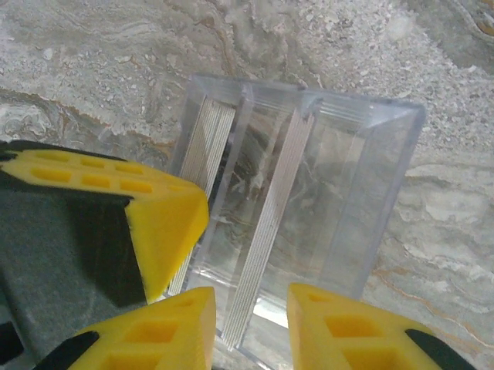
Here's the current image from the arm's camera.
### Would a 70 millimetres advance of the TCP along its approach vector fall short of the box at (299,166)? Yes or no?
Yes

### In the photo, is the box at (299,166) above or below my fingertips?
Above

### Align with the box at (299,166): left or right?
right

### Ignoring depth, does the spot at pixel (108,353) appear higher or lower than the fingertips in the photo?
Lower

